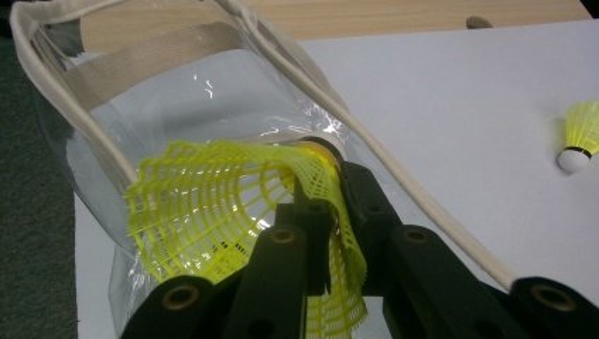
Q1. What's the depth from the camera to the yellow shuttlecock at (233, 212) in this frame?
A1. Approximately 16.4 cm

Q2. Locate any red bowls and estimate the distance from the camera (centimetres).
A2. Can't see any red bowls

